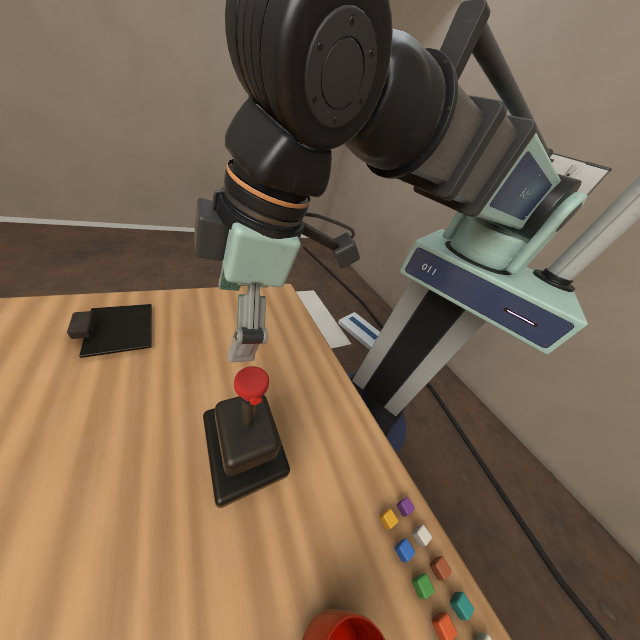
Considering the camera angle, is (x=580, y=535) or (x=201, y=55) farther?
(x=201, y=55)

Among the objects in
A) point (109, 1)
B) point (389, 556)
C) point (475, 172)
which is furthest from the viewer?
point (109, 1)

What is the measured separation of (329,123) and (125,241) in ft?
8.690

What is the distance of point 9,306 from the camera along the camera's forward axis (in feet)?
1.571

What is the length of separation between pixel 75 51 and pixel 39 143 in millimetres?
682

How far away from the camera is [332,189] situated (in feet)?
9.681

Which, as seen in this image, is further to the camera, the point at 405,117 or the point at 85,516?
the point at 85,516

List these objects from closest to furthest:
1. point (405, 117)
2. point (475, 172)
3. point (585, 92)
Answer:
point (405, 117) → point (475, 172) → point (585, 92)

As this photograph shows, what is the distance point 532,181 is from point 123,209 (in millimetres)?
2962

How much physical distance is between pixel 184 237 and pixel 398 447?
2574mm

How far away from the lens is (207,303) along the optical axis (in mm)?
629

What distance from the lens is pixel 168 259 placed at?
2026 mm

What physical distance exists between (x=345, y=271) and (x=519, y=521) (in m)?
2.288

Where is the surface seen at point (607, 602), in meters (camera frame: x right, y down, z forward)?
(1.231, 1.210, 1.006)

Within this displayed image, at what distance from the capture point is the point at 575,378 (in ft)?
4.160

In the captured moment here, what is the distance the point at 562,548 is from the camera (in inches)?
44.01

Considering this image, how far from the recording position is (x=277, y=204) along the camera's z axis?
15.9 centimetres

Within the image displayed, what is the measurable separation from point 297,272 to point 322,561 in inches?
88.84

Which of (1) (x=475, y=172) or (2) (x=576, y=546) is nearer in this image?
(1) (x=475, y=172)

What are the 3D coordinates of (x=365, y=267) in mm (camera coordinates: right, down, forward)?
(506, -584, 2613)

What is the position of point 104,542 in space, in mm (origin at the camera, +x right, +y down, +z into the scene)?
(-259, 267, 282)

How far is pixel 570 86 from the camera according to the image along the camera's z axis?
1158 mm

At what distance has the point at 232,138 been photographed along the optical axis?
0.153 meters
